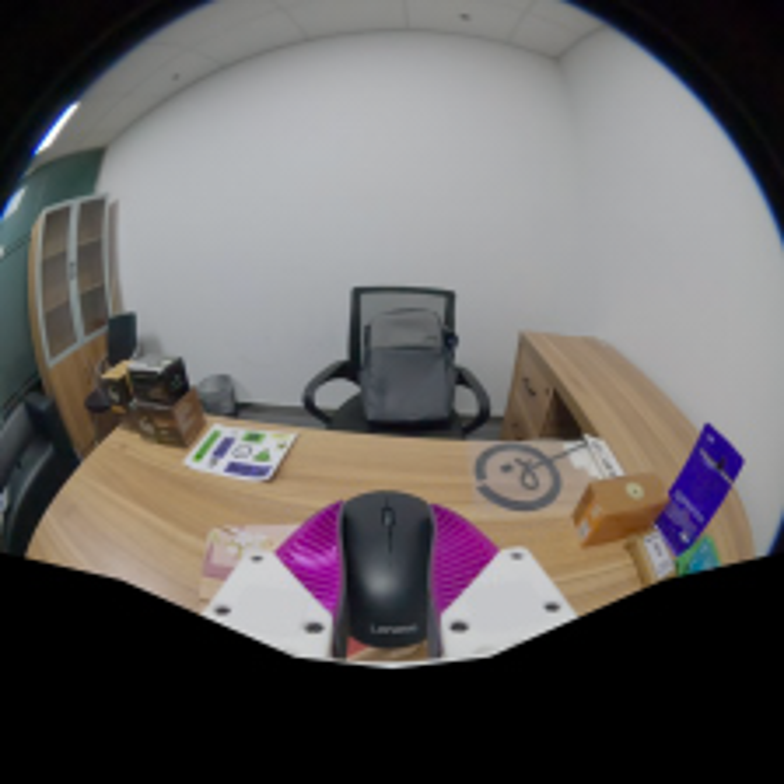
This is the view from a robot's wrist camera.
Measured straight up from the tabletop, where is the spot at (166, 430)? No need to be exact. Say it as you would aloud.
two inches

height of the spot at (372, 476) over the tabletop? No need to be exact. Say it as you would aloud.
zero inches

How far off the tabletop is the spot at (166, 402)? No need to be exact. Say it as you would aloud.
four inches

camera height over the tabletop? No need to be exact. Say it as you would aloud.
fourteen inches

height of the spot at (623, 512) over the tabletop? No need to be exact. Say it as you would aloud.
three inches

